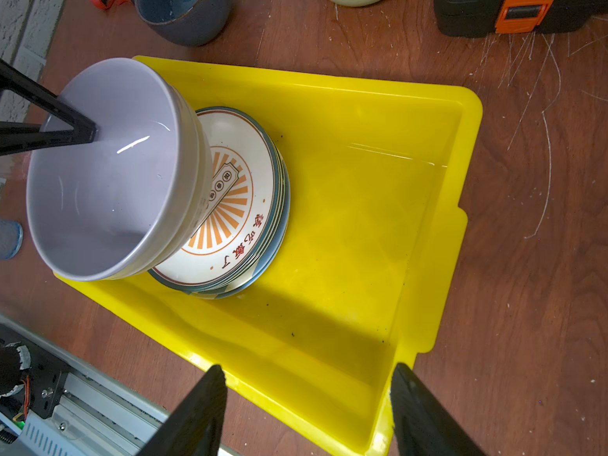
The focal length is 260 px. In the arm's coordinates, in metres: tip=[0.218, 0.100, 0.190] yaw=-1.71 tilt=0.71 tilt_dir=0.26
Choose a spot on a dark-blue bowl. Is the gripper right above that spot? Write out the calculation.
Dark-blue bowl: at (183, 18)
Spot straight below the gripper: (361, 314)
Gap right in the picture ≈ -0.205 m
Gap up in the picture ≈ 0.345 m
Picture right, in the arm's axes = (cos(yaw), sin(yaw)) = (cos(-1.71), sin(-1.71)) = (-0.139, -0.990)
Picture up, in the arm's axes = (-sin(yaw), cos(yaw)) = (0.990, -0.139)
Move = gap right × picture right + gap up × picture up = -0.205 × (-0.139, -0.990) + 0.345 × (0.990, -0.139) = (0.370, 0.155) m
New position = tip + move = (0.218, 0.100) + (0.370, 0.155) = (0.588, 0.255) m
Length of the move = √(0.370² + 0.155²) = 0.401 m
Lined up (within 0.02 m)? 0.401 ≥ 0.02, so no
